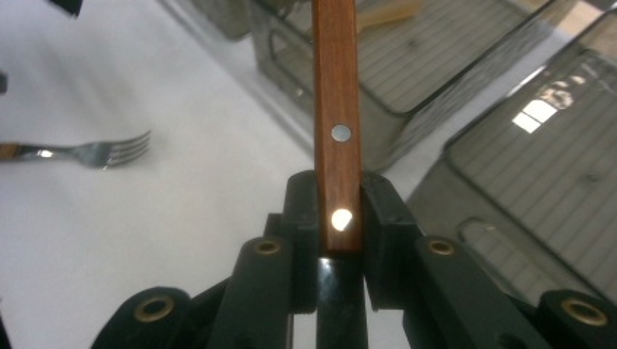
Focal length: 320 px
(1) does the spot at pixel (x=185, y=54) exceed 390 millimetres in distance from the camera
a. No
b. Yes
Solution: a
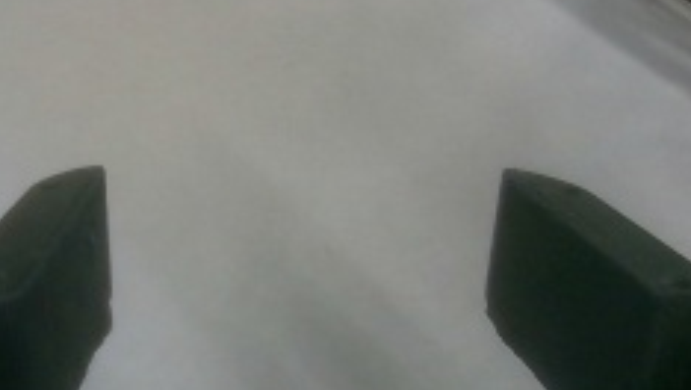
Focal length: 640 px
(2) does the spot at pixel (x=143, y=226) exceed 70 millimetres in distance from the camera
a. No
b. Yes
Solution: b
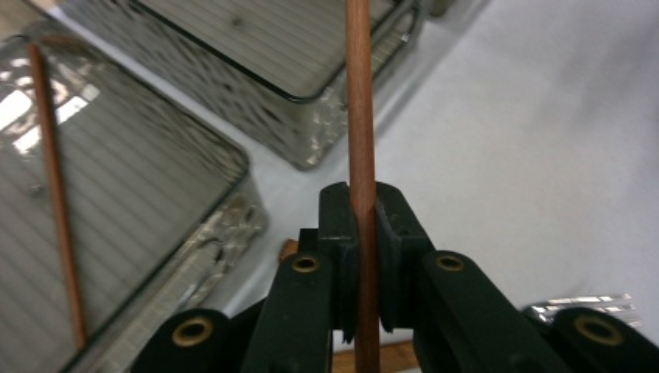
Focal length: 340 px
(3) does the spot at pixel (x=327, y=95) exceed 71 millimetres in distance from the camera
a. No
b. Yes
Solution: b
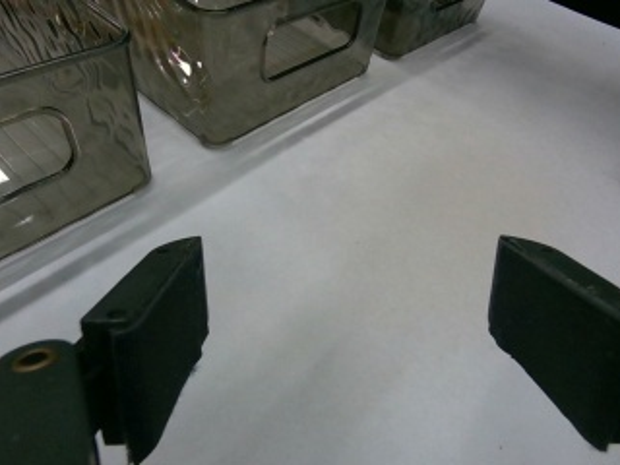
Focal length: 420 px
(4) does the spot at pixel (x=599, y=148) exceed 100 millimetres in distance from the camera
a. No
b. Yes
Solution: b
